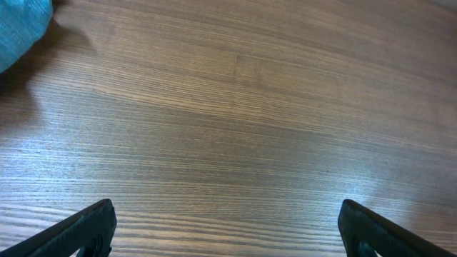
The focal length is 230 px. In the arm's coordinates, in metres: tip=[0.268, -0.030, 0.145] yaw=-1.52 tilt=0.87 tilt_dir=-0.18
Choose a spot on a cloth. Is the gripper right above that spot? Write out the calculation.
Cloth: at (26, 14)
Where the gripper would land: (186, 217)
Error right in the image ≈ -0.169 m
Error up in the image ≈ 0.177 m
Image right, in the arm's axes = (cos(yaw), sin(yaw)) = (cos(-1.52), sin(-1.52)) = (0.051, -0.999)
Image up, in the arm's axes = (-sin(yaw), cos(yaw)) = (0.999, 0.051)
Move = error right × image right + error up × image up = -0.169 × (0.051, -0.999) + 0.177 × (0.999, 0.051) = (0.168, 0.178) m
Goal = tip + move = (0.268, -0.030) + (0.168, 0.178) = (0.436, 0.148) m
Length of the move = √(0.168² + 0.178²) = 0.245 m
Lined up (within 0.02 m)? 0.245 ≥ 0.02, so no
